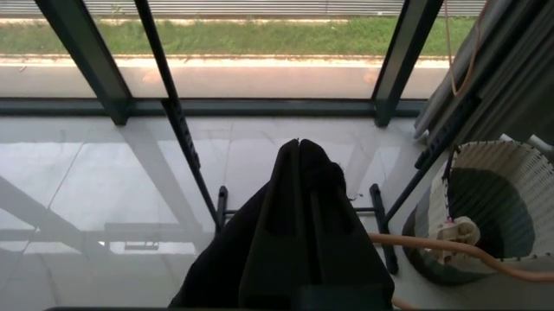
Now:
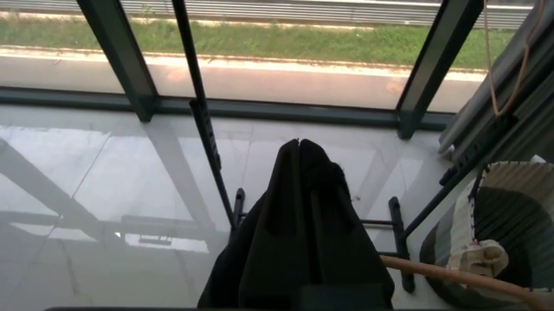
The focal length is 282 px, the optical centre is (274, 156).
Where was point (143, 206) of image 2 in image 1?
[125, 212]
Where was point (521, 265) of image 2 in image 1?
[496, 239]
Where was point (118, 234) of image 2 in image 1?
[102, 243]
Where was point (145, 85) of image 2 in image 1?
[118, 88]
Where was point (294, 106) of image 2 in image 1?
[272, 101]
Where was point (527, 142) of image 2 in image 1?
[495, 123]
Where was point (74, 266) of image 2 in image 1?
[55, 279]
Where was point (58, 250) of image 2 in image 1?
[37, 264]
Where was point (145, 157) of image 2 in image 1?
[124, 162]
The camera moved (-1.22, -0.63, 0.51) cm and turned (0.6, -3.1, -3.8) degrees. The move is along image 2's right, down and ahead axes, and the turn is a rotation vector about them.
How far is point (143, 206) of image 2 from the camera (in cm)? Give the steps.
In image 1: (125, 212)
Lens distortion: small
Corrected for the turn = (125, 212) rotated by (-0.6, 3.1, 3.8) degrees = (140, 204)
Disparity in x = 140 - 143 = -3 px, too small to triangulate
Depth ≈ 94.1 cm
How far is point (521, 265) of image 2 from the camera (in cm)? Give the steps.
In image 1: (496, 239)
Lens distortion: small
Corrected for the turn = (496, 239) rotated by (-0.6, 3.1, 3.8) degrees = (516, 262)
Disparity in x = 516 - 521 = -5 px, too small to triangulate
Depth ≈ 77.7 cm
